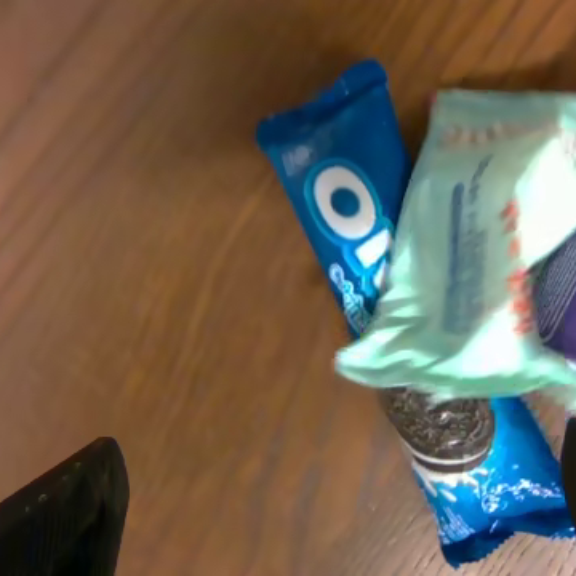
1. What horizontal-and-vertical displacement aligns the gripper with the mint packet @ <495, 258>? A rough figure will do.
right 0.05 m / up 0.01 m
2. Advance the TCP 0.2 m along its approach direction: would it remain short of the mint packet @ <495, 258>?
no
